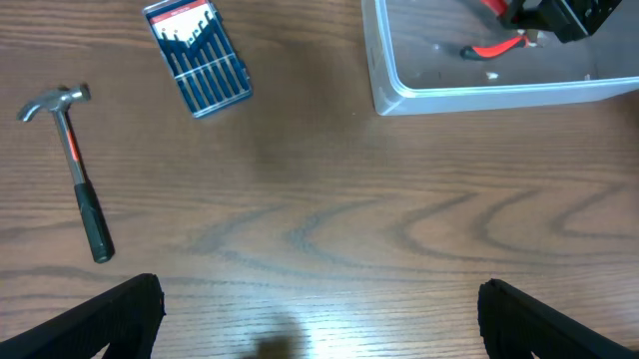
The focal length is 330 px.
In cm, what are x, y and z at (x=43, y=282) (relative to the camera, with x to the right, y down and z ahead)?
(-27.4, 10.1, 31.5)

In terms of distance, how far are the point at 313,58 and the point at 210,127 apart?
0.458ft

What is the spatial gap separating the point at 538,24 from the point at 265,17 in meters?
0.28

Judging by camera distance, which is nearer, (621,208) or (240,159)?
(240,159)

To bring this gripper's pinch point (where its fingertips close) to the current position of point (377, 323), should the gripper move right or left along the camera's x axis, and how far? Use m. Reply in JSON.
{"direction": "right", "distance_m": 0.061}

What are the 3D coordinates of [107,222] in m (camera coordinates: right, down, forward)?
(-0.219, 0.044, 0.328)

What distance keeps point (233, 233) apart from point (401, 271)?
186 millimetres

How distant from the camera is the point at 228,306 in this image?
0.33 metres

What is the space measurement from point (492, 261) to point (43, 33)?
21.70 inches

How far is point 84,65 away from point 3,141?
0.11 meters

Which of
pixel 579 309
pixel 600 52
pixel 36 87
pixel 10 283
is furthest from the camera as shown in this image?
pixel 600 52

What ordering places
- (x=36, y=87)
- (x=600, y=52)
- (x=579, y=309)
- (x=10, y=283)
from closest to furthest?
(x=10, y=283) < (x=36, y=87) < (x=579, y=309) < (x=600, y=52)

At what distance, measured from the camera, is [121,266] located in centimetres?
32.4

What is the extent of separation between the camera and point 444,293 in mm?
356

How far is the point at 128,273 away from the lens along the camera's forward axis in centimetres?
32.4

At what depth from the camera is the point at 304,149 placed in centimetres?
35.8

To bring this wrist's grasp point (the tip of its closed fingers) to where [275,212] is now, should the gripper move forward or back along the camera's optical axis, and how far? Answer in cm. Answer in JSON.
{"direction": "forward", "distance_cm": 25.1}

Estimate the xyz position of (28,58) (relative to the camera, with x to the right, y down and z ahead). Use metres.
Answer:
(-0.309, -0.128, 0.338)

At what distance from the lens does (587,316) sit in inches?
14.59

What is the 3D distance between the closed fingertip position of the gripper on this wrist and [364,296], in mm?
271

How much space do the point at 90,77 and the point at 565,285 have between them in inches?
22.81

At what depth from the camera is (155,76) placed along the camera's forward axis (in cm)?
35.0

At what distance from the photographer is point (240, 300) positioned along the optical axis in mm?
333

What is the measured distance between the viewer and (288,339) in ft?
1.09

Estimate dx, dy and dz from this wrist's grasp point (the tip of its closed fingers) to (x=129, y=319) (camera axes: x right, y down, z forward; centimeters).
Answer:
(-4.7, 0.1, -1.5)

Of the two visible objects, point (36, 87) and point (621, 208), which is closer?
point (36, 87)
